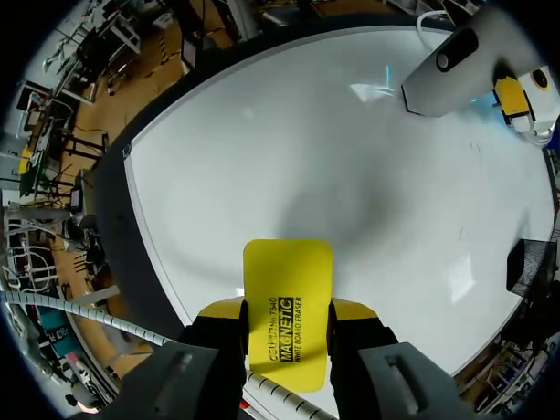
> Please determine whether the surface at x=229, y=75 is closer to the camera than the yellow eraser at x=288, y=263. Return a boolean.
False
> Along the viewing direction, how far away is the surface at x=229, y=60? (in centimetres)
Around 19.9 cm
> How much distance separates the camera from the surface at x=224, y=221? (in centimetres)
Around 18.5 cm
> Farther one, the surface at x=205, y=153 or the surface at x=396, y=288?
The surface at x=205, y=153
> At what distance from the camera does the surface at x=242, y=287 appear? (in centimetres)
Around 18.0 cm
> Is distance camera to the surface at x=204, y=211 smaller than 30 cm? Return a boolean.
True
